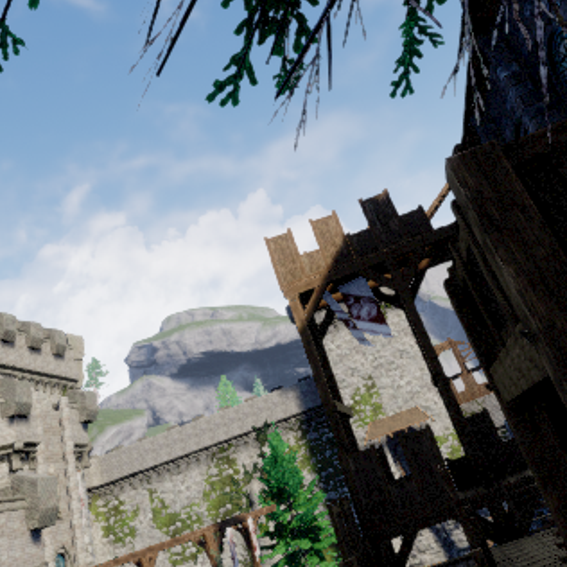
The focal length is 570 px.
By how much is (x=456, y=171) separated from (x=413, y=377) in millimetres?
51384

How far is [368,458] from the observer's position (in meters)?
19.8

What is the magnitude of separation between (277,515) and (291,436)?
21833mm

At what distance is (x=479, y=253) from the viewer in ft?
14.8

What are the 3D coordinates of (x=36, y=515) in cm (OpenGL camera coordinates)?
(-990, -888, -2510)

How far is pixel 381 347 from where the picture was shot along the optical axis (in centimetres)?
5455

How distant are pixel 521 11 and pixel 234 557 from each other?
91.0 ft

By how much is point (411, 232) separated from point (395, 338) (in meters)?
34.2

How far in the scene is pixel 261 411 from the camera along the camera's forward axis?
5832 cm

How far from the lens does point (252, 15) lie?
3.07 metres

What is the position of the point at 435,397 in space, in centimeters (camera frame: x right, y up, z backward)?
(1295, -900, -5254)

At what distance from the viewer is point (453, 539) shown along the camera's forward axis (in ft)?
162

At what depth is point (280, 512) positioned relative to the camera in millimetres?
35956

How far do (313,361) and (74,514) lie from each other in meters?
21.9

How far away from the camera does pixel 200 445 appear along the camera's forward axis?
193ft

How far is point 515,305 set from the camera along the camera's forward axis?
142 inches

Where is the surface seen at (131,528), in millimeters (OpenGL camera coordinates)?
(-14252, -21880, -59134)

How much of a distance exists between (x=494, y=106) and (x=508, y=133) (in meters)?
0.70
